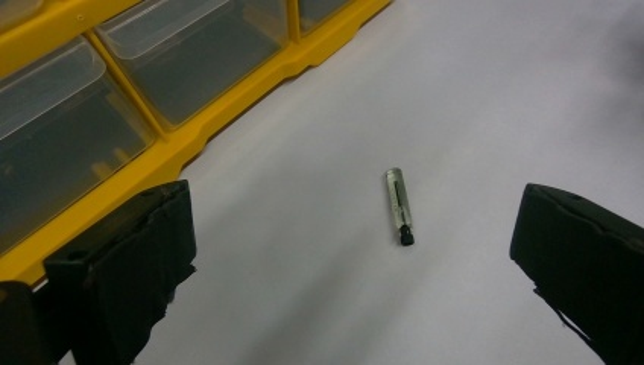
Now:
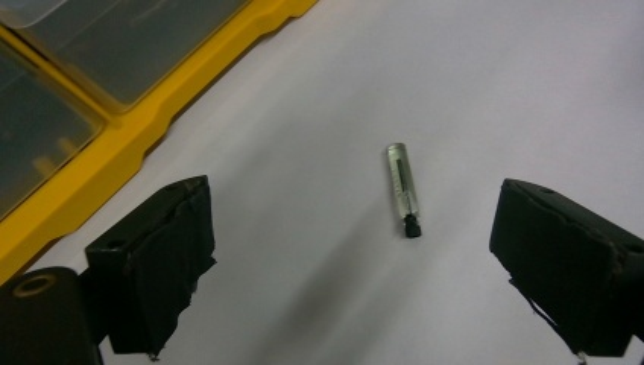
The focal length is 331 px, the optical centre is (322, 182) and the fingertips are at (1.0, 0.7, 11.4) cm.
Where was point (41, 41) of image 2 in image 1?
[127, 65]
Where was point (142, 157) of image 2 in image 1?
[180, 169]
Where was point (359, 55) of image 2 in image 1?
[364, 98]
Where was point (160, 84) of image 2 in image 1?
[203, 109]
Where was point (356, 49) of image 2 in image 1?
[362, 93]
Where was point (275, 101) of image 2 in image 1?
[294, 130]
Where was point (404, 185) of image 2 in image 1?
[400, 202]
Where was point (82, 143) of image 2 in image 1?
[135, 153]
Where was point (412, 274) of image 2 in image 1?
[406, 276]
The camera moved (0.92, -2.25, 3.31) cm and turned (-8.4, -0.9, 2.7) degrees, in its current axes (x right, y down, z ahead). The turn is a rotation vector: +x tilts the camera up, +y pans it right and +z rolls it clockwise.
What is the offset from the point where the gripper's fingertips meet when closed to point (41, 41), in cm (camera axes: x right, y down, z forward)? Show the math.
In image 1: (127, 65)
Lens distortion: small
Corrected for the turn = (127, 65) rotated by (8.4, 0.9, -2.7) degrees = (115, 19)
Parallax in x = 115 - 41 = 74 px
Pixels from centre = 115 - 322 = -207 px
Depth = (focal length * move right - pixels from centre * move ahead) / parallax = (331 * 0.92 - (-207) * 3.31) / 74 = (304.52 - (-685.17)) / 74 = 989.69 / 74 = 13.4 cm
Right of the camera ~ -11.5 cm
Down from the camera ~ -5.8 cm
Offset = (right, down, depth) - fingertips = (-11.5, -5.8, 13.4) - (1.0, 0.7, 11.4) = (-12.5, -6.5, 2.0) cm
If I closed now, would that point be between the fingertips? no
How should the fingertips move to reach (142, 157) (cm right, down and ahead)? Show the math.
In image 1: (180, 169)
Lens distortion: small
Corrected for the turn = (180, 169) rotated by (8.4, 0.9, -2.7) degrees = (182, 127)
Parallax in x = 182 - 142 = 40 px
Pixels from centre = 182 - 322 = -140 px
Depth = (focal length * move right - pixels from centre * move ahead) / parallax = (331 * 0.92 - (-140) * 3.31) / 40 = (304.52 - (-463.4)) / 40 = 767.92 / 40 = 19.2 cm
Right of the camera = (x - centre x) * depth / focal length = (142 - 322) * 19.2 / 331 = -10.4 cm
Down from the camera = (y - centre y) * depth / focal length = (157 - 182) * 19.2 / 331 = -1.5 cm
Offset = (right, down, depth) - fingertips = (-10.4, -1.5, 19.2) - (1.0, 0.7, 11.4) = (-11.4, -2.2, 7.8) cm
If I closed now, would that point be between the fingertips? no
